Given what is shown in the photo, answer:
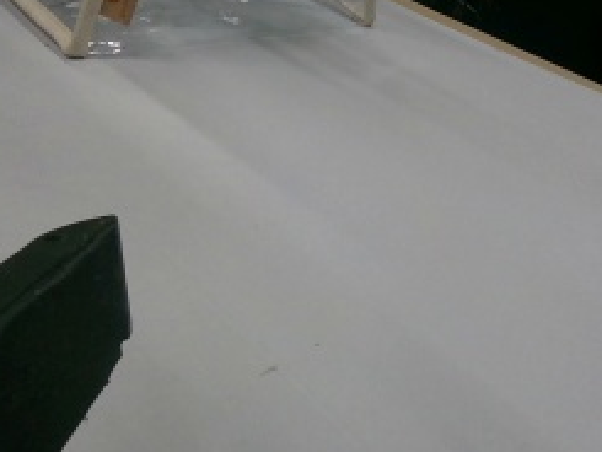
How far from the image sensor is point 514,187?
275 mm

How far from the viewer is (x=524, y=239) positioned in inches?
9.45

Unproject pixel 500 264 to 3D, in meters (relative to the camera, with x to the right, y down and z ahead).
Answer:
(0.085, 0.016, 0.224)

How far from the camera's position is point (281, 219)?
0.225 metres

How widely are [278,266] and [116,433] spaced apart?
81mm

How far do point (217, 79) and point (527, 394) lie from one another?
237mm

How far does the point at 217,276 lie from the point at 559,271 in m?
0.145

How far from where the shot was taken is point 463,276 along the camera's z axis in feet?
0.704

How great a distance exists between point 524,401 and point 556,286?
6.6 centimetres

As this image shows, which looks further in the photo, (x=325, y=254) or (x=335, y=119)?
(x=335, y=119)

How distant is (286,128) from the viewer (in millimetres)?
285

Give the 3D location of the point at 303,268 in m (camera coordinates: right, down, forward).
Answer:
(0.001, 0.016, 0.204)

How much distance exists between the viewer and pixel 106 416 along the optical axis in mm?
148

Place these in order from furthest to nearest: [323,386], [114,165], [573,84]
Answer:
[573,84], [114,165], [323,386]

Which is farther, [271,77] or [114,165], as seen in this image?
[271,77]

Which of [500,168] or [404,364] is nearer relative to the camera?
[404,364]

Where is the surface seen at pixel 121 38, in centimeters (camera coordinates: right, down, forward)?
(-11.3, -11.9, 34.1)

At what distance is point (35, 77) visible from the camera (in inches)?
11.20

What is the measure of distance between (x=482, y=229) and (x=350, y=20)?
0.274m

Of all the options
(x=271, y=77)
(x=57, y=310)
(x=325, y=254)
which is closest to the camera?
(x=57, y=310)

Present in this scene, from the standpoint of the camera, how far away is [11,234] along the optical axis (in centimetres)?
19.5

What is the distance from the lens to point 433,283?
20.8cm
